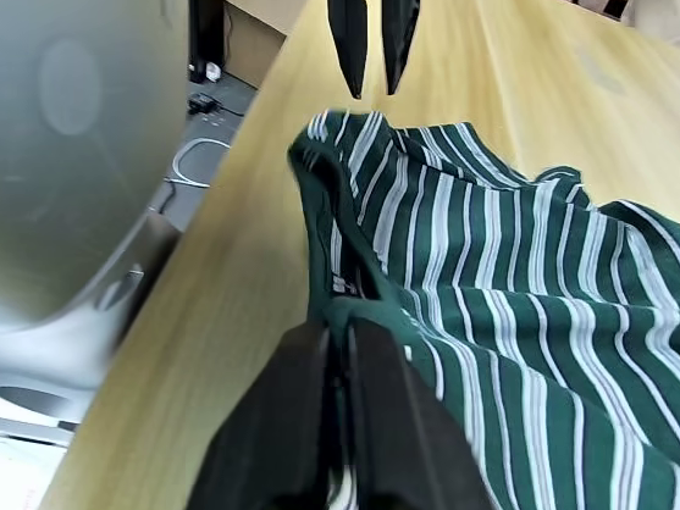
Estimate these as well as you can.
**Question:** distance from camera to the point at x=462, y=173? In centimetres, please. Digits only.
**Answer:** 27.9

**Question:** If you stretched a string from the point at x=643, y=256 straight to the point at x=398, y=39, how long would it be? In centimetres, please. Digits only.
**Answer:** 20.1

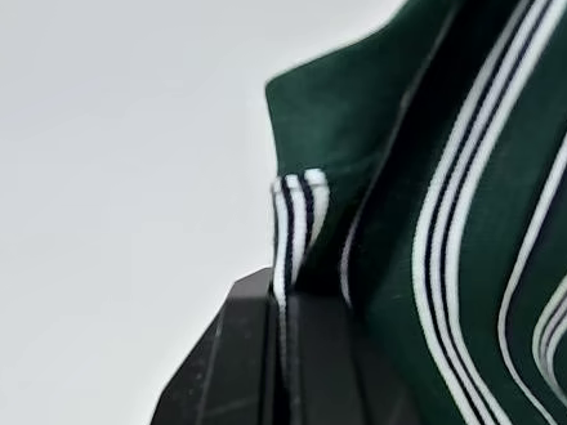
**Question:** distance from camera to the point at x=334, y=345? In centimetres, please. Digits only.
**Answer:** 6.3

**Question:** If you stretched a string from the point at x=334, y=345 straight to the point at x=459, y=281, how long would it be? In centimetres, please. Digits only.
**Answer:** 4.4

